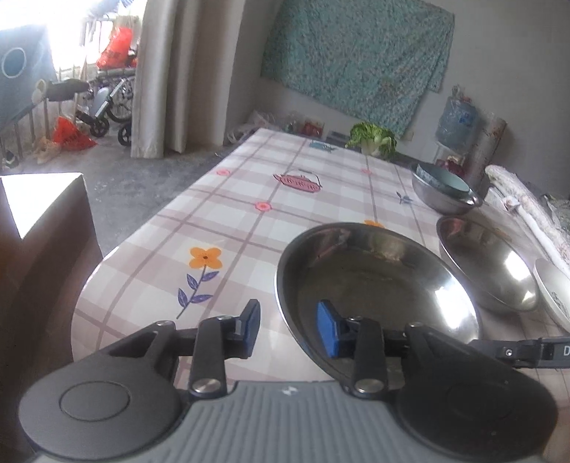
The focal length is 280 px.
Where along the depth axis is the spot at (237, 68), counting from the camera (m)? Format: JSON
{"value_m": 1.50}
From the camera, how far is the spot at (341, 16) (m)? Format: JSON
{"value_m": 1.55}
what's the real distance the spot at (489, 126) to the spot at (341, 16)
Report lengths in m. Format: JSON
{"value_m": 1.40}
how far the spot at (237, 68) from the spot at (59, 317)
Report lengths in m. Format: JSON
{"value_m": 1.64}
